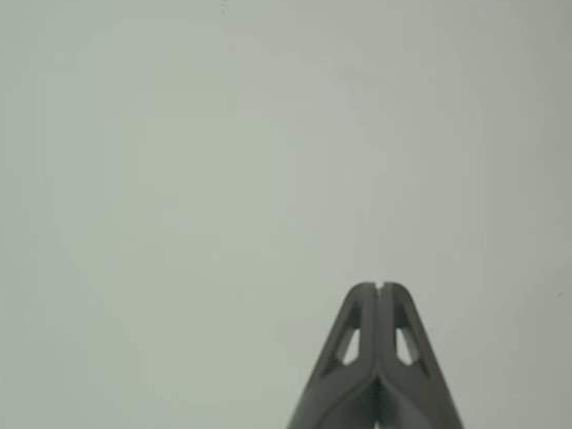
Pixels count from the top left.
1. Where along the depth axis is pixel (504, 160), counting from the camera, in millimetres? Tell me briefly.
The camera is 530 mm from pixel (504, 160).
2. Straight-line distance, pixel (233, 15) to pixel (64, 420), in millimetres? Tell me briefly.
About 606 mm apart.
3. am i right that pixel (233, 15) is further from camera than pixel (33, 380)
No.
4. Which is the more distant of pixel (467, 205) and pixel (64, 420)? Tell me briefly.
Pixel (64, 420), it's more distant.
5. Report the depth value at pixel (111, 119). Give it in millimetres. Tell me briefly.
Depth: 576 mm.
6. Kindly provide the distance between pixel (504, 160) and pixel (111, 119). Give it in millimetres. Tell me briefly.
It's about 421 mm.
